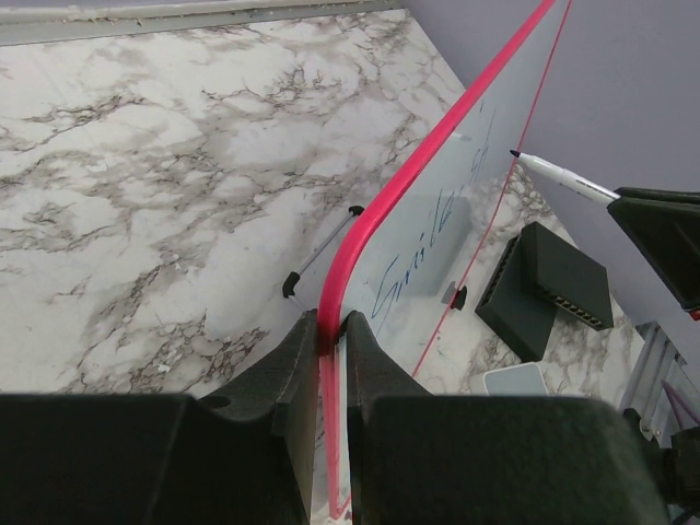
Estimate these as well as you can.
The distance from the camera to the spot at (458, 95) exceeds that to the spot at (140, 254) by 35.7 centimeters.
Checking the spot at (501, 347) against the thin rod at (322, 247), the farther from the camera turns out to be the spot at (501, 347).
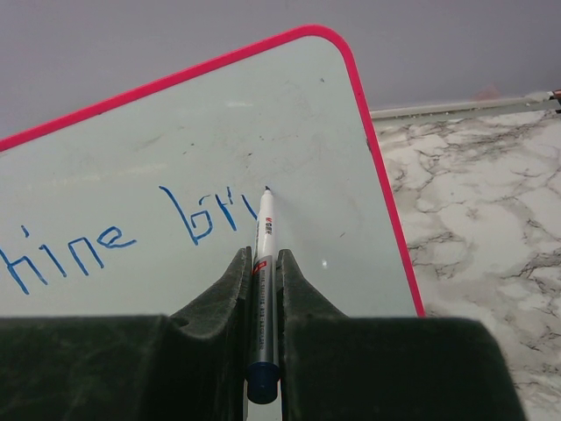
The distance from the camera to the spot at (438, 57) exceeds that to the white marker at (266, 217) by 28.0 centimeters.
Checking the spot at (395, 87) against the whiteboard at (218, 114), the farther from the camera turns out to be the spot at (395, 87).
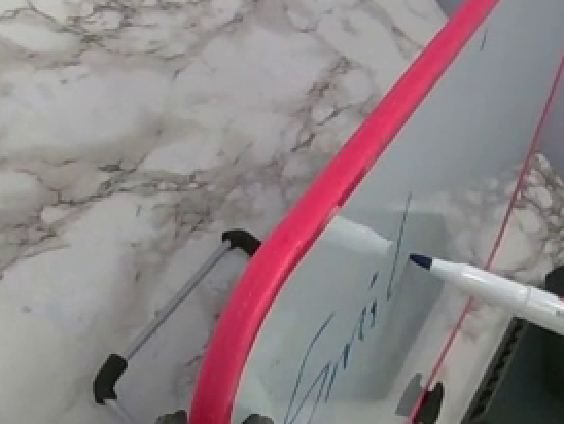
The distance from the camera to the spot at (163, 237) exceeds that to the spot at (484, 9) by 25.4 centimeters.
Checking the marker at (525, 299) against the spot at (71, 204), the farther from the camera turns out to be the spot at (71, 204).
